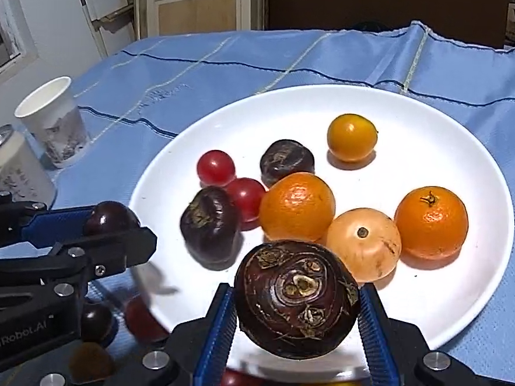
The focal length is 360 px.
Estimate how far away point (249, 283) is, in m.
0.112
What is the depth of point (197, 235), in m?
0.209
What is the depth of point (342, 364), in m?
0.151
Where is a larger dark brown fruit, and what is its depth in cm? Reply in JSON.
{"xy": [296, 309], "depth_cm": 10.5}
